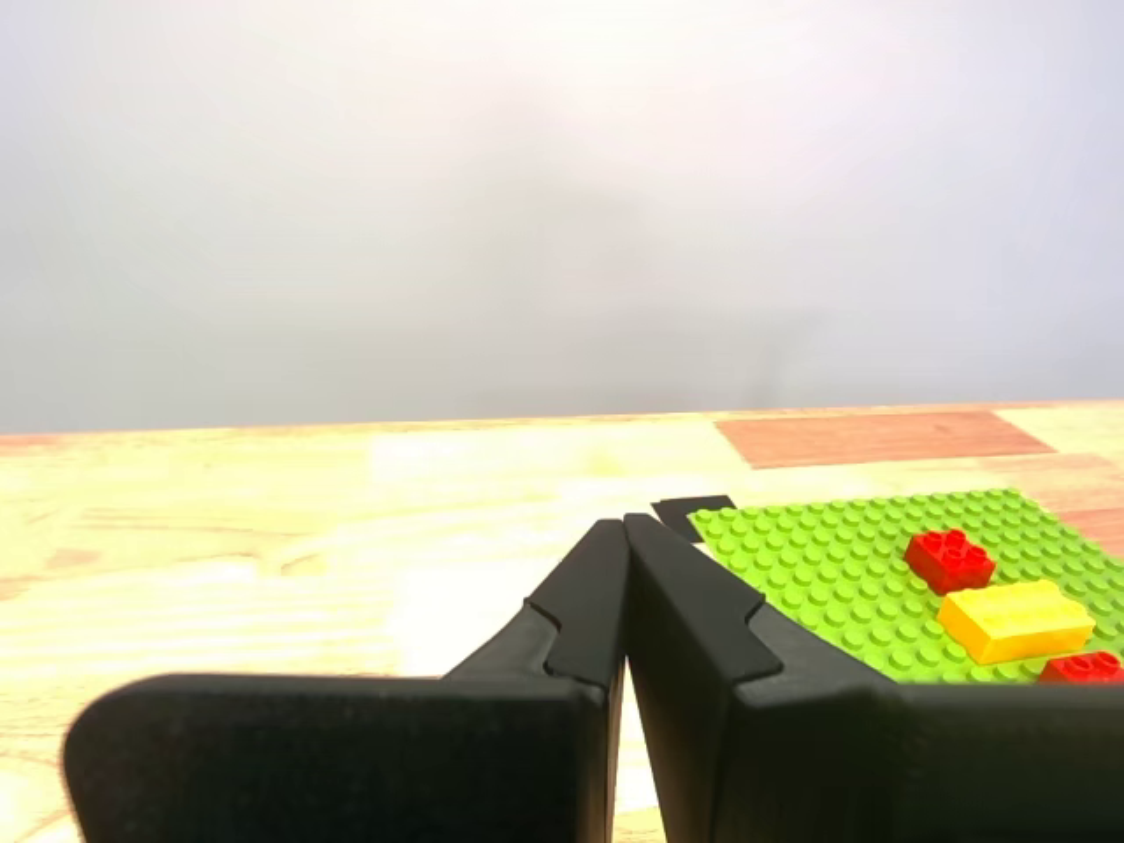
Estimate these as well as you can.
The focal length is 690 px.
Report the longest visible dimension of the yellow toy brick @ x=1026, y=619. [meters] 0.071 m.
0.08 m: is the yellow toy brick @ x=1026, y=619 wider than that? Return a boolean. False
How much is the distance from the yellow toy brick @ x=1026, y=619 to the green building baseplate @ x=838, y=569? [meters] 0.091 m.
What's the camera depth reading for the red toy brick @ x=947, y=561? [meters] 0.380 m.
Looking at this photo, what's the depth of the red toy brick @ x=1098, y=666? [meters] 0.312 m.
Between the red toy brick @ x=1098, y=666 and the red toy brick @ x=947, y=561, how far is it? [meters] 0.082 m.
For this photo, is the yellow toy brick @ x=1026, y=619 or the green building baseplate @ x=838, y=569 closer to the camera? The yellow toy brick.
